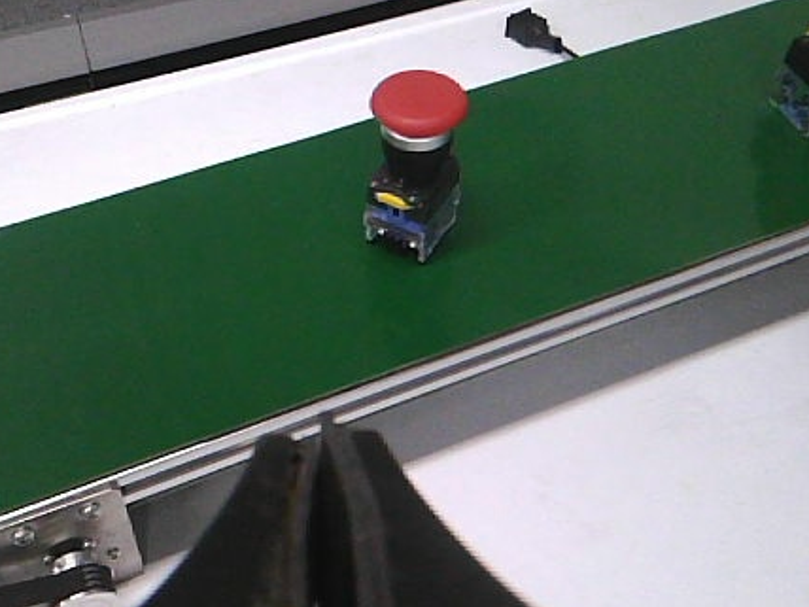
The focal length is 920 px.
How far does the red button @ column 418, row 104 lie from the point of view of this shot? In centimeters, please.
34.2 centimeters
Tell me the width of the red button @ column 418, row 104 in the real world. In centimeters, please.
3.5 centimeters
